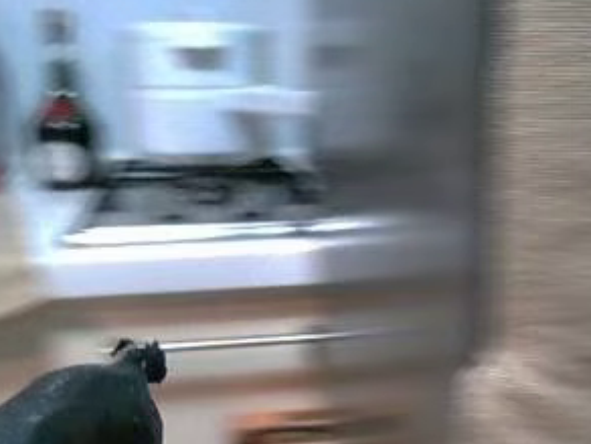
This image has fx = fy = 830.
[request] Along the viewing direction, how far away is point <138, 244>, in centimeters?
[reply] Looks like 78.7 centimeters.
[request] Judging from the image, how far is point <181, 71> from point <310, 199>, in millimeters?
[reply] I get 240 millimeters.
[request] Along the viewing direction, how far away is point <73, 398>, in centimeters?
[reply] About 8.2 centimeters from the camera.
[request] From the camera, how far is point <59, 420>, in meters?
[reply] Looks like 0.078 meters.
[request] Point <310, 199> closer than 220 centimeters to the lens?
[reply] Yes
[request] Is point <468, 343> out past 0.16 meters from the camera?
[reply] Yes
